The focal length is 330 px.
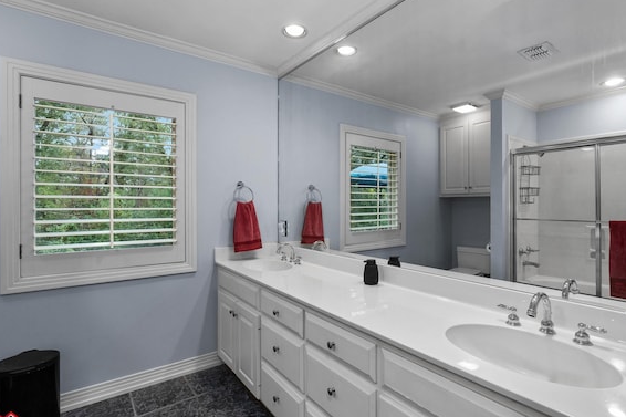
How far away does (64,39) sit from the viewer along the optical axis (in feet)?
6.73

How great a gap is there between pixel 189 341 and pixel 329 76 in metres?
2.21

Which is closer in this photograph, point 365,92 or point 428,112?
point 428,112

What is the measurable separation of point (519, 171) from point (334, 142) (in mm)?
1314

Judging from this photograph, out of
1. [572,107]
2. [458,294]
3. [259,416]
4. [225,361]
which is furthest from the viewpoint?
[225,361]

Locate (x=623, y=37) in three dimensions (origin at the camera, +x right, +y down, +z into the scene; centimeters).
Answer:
(103, -57, 107)

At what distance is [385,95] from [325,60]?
0.68 metres

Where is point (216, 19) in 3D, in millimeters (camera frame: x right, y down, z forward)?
(-606, -1187, 2095)

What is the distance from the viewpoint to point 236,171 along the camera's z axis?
2669mm

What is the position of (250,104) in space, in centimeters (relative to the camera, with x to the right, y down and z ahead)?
(-51, -86, 275)

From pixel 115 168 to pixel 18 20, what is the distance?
0.94m

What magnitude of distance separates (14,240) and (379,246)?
2.11m

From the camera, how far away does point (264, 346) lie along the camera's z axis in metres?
1.85

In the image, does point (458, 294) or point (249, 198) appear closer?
point (458, 294)

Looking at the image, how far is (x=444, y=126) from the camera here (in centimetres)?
160

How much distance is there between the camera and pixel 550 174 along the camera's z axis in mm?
1214

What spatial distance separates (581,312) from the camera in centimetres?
113

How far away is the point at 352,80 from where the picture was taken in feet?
7.26

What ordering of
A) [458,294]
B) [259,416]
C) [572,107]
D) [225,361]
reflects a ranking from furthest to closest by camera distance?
1. [225,361]
2. [259,416]
3. [458,294]
4. [572,107]

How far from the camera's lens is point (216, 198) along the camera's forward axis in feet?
8.45

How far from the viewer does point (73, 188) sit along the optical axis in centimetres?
205

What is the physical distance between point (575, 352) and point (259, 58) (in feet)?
8.62

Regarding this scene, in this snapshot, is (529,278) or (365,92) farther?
(365,92)
